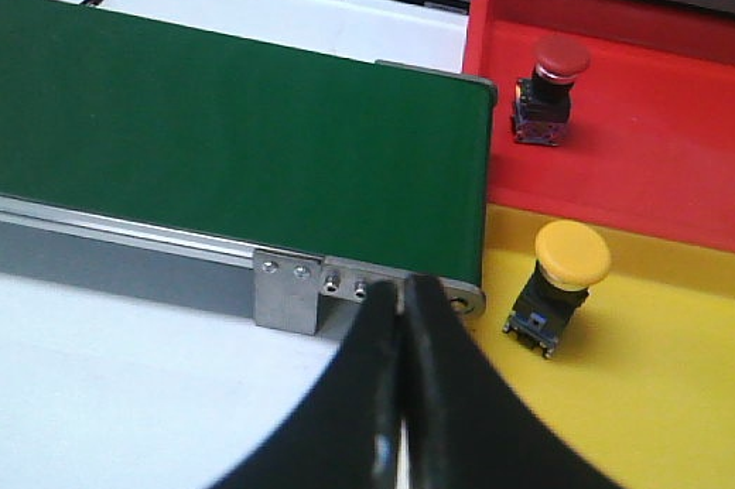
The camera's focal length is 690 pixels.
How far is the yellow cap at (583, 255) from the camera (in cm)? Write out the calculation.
True size ≈ 3.6 cm
Opposite edges: (536, 255), (609, 255)
Size in pixels = 609 - 536 = 73 px
Depth = focal length · true size / size in pixels = 690 · 3.6 / 73 = 34.0 cm
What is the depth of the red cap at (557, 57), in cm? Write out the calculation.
True size ≈ 3.6 cm
Opposite edges: (536, 57), (590, 57)
Size in pixels = 590 - 536 = 54 px
Depth = focal length · true size / size in pixels = 690 · 3.6 / 54 = 46.0 cm
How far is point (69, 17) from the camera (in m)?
0.426
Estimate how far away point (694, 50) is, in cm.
59.4
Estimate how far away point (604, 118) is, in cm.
53.3
